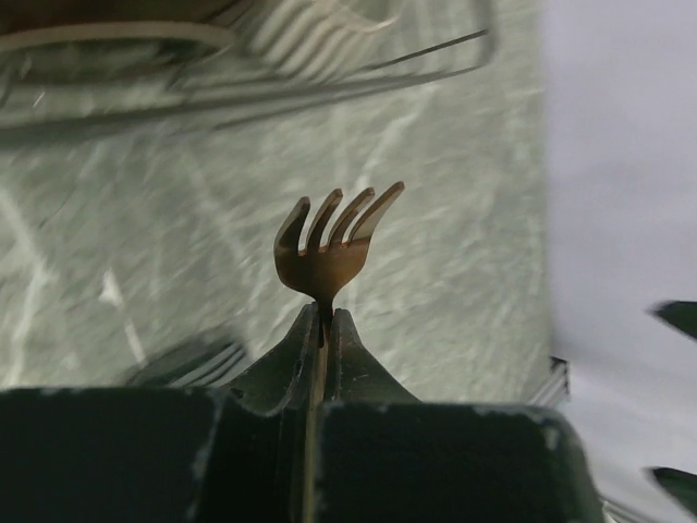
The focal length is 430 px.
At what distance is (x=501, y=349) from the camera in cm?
62.6

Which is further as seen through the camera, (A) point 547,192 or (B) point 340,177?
(A) point 547,192

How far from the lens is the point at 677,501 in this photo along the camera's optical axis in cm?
18.3

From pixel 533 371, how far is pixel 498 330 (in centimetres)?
15.4

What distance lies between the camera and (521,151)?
0.592m

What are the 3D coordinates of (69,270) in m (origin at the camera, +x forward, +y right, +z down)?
(0.260, -0.171, 0.004)

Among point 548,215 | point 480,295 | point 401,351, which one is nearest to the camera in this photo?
point 401,351

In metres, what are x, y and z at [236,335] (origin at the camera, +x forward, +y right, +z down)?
(0.341, -0.088, 0.057)

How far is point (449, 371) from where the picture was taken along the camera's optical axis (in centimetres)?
54.2

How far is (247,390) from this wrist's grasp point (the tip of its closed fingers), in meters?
0.075

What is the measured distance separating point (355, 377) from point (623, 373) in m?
0.806

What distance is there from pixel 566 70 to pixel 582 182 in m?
0.166

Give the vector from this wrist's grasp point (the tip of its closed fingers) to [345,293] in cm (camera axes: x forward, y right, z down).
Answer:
(26.1, 0.5, 1.1)

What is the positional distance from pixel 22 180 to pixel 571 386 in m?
0.877

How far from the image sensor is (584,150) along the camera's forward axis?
0.634 metres

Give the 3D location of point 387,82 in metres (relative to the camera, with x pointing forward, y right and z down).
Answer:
(0.411, 0.039, -0.176)

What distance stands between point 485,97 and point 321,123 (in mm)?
258

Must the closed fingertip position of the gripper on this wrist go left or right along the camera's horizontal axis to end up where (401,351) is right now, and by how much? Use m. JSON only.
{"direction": "right", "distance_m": 0.066}

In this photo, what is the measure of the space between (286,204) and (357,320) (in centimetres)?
14.1

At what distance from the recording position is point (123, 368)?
0.288 m

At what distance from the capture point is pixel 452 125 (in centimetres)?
48.5

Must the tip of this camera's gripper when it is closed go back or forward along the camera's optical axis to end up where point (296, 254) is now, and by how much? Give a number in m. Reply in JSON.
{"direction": "back", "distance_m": 0.027}

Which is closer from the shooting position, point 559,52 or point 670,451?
point 559,52

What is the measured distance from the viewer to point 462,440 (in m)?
0.031

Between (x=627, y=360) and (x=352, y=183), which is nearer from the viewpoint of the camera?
(x=352, y=183)

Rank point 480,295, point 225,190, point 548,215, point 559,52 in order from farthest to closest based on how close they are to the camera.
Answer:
point 548,215
point 559,52
point 480,295
point 225,190

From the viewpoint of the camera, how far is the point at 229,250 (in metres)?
0.327
